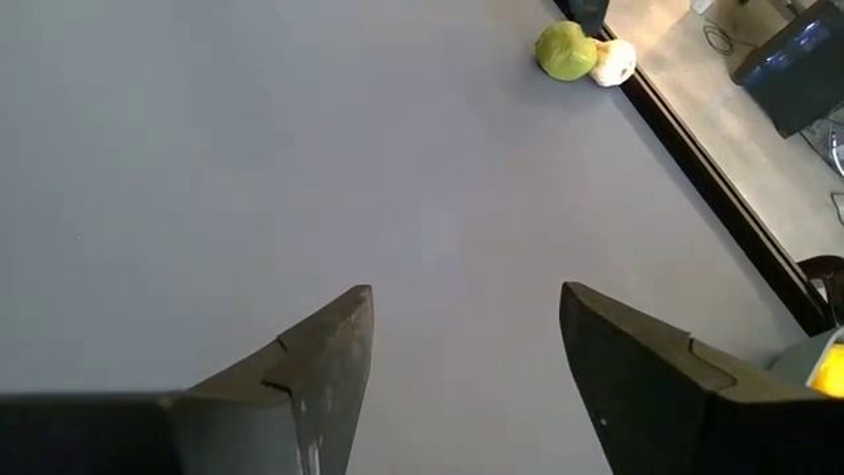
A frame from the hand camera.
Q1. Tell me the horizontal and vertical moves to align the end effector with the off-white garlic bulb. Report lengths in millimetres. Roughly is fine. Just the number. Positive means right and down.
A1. [172, -63]

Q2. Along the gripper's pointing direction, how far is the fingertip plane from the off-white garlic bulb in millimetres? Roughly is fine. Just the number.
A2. 345

